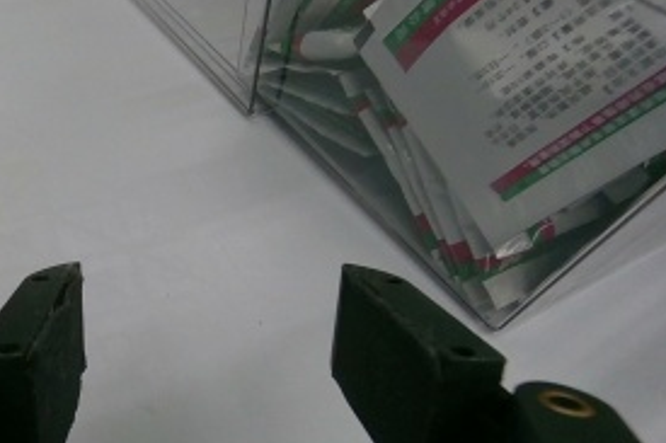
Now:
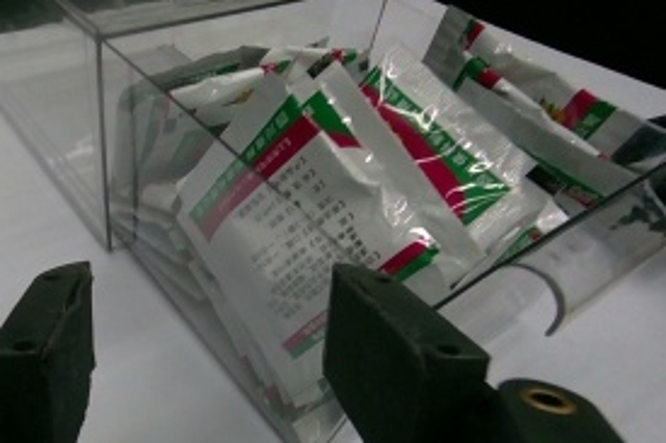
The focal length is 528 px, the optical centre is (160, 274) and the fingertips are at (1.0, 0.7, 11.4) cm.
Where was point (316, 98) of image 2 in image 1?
out of view
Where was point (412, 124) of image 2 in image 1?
out of view
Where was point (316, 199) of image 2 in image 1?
out of view
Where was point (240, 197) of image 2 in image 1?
[471, 0]
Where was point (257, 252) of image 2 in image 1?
[484, 68]
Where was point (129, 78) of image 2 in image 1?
out of view
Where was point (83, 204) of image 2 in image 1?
[216, 70]
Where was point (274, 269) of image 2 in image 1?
[506, 85]
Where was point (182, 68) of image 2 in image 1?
out of view
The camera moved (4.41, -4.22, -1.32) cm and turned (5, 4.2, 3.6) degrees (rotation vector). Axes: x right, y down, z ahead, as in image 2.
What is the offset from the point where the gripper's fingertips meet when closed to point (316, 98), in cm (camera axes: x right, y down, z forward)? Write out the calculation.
Match in image 1: out of view, so can't triangulate
Depth by eye: about 17.2 cm
Right of the camera = (x - centre x) * depth / focal length = (316 - 160) * 17.2 / 528 = 5.1 cm
Down from the camera = (y - centre y) * depth / focal length = (98 - 274) * 17.2 / 528 = -5.7 cm
Offset = (right, down, depth) - fingertips = (5.1, -5.7, 17.2) - (1.0, 0.7, 11.4) = (4.1, -6.4, 5.8) cm
If I closed now, would that point be between the fingertips? no
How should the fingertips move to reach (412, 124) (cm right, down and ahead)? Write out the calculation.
Match in image 1: out of view, so can't triangulate
Depth by eye: about 17.2 cm
Right of the camera = (x - centre x) * depth / focal length = (412 - 160) * 17.2 / 528 = 8.2 cm
Down from the camera = (y - centre y) * depth / focal length = (124 - 274) * 17.2 / 528 = -4.9 cm
Offset = (right, down, depth) - fingertips = (8.2, -4.9, 17.2) - (1.0, 0.7, 11.4) = (7.2, -5.6, 5.8) cm
If I closed now, would that point be between the fingertips? no
